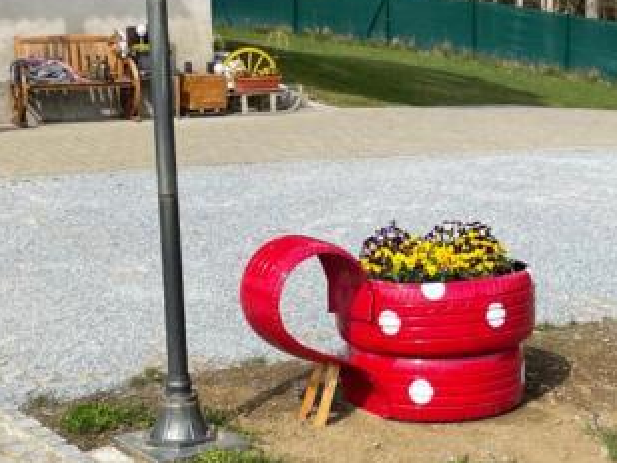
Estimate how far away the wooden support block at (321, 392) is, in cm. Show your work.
Opposite edges: (328, 364), (314, 427)
Real size ~ 25.3 cm
Size in the image = sqrt((328 - 314)**2 + (427 - 364)**2) = 65 px
Focal length ~ 1310 px
Distance from the camera = focal length * real size / size in the image = 1310 * 25.3 / 65 = 509.9 cm
